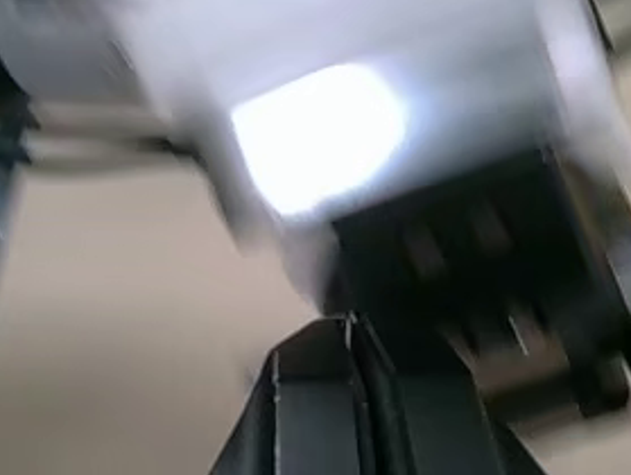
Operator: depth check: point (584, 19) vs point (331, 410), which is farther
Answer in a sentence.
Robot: For point (584, 19) versus point (331, 410), the deeper object is point (584, 19).
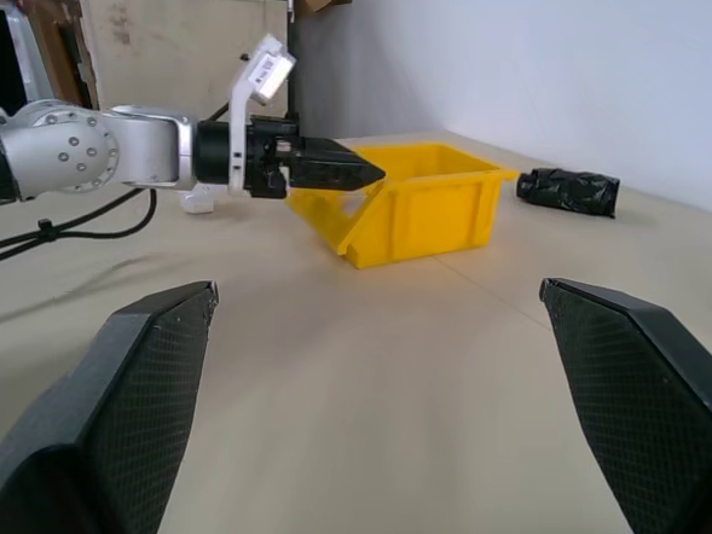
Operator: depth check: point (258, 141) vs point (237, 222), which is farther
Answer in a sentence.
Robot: For point (258, 141) versus point (237, 222), the deeper object is point (237, 222).
